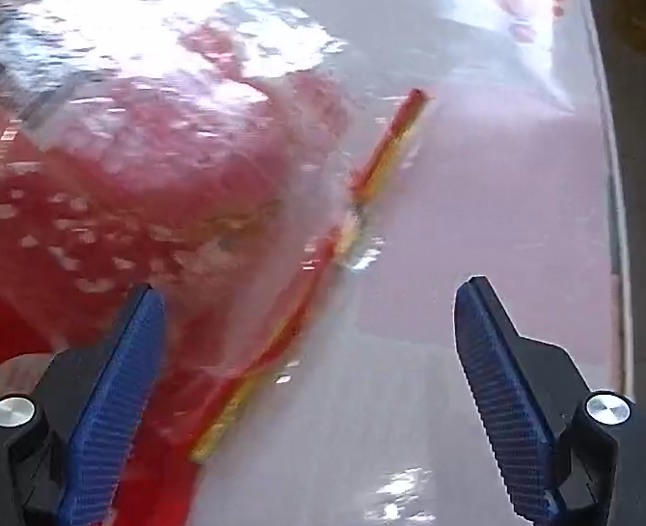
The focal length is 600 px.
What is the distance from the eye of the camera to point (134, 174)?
118 mm

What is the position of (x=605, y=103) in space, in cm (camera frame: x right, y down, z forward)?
(10.8, -5.6, 20.1)

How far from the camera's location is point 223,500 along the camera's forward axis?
14.6 cm

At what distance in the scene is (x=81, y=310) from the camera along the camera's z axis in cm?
12.7

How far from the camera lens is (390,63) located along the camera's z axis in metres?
0.21

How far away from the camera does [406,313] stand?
0.17 meters

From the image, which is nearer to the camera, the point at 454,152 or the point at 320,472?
the point at 320,472

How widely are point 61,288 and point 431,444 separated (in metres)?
0.10

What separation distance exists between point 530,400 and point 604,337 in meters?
0.09

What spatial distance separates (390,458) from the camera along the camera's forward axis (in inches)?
5.87

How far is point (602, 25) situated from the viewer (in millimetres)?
866

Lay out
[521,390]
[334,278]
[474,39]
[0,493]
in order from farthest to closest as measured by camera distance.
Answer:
[474,39] > [334,278] > [521,390] > [0,493]

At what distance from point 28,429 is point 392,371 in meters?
0.10

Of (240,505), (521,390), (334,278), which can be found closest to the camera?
(521,390)

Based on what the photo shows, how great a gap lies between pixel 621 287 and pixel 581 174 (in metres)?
0.04

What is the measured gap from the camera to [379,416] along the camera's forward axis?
15.5cm

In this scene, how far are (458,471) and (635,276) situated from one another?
62.0 cm

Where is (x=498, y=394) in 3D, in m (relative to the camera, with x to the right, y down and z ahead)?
(0.029, 0.023, 0.095)

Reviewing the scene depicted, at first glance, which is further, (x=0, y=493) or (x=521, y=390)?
(x=521, y=390)

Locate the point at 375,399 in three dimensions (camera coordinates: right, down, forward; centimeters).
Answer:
(1.4, 3.7, 15.7)

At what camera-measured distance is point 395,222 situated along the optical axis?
18.3 centimetres

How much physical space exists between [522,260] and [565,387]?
0.09 meters

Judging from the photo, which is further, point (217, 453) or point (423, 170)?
point (423, 170)
